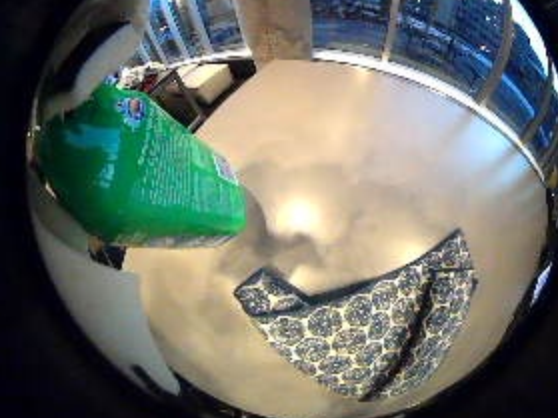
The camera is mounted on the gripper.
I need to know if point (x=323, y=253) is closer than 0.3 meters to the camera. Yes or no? yes
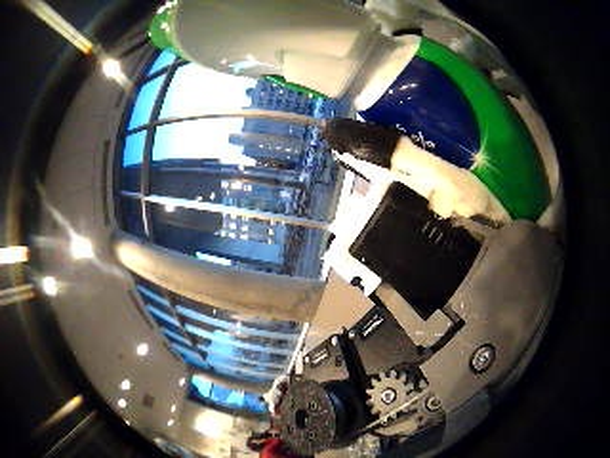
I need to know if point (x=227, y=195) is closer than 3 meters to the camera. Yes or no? no
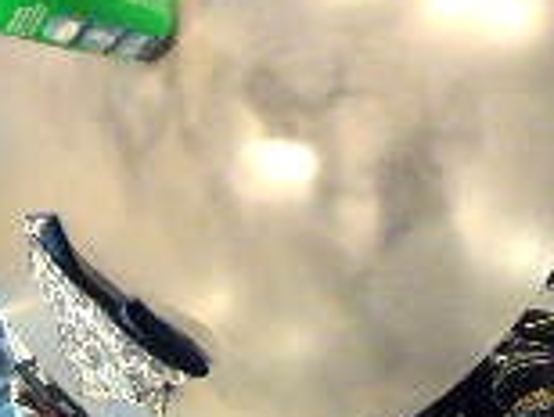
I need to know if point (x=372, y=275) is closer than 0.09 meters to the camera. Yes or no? no
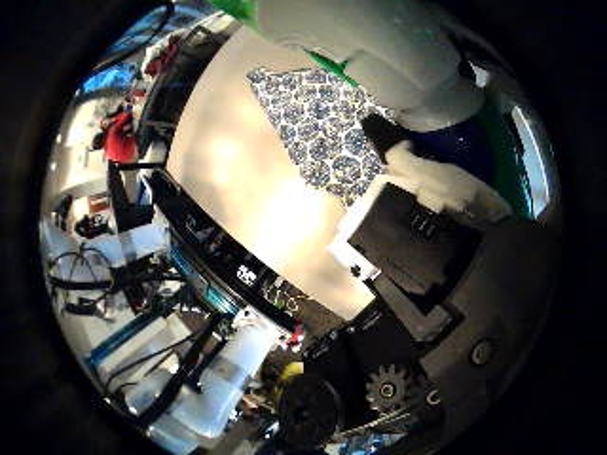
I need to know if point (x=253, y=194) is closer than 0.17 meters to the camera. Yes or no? no
